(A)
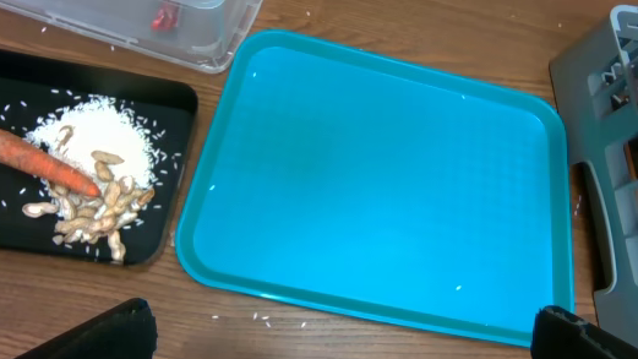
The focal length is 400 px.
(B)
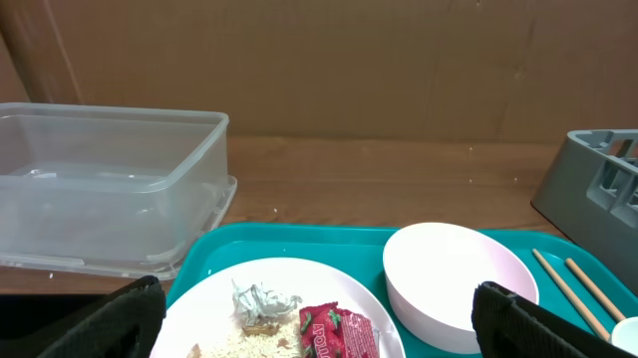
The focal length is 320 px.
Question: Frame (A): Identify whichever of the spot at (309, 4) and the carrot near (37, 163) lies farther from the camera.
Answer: The spot at (309, 4)

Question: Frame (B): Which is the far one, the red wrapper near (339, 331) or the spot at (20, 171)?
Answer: The spot at (20, 171)

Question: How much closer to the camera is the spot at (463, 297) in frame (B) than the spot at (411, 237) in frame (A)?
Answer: 13 cm

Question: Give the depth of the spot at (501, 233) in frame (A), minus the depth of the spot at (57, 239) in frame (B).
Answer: 12 cm

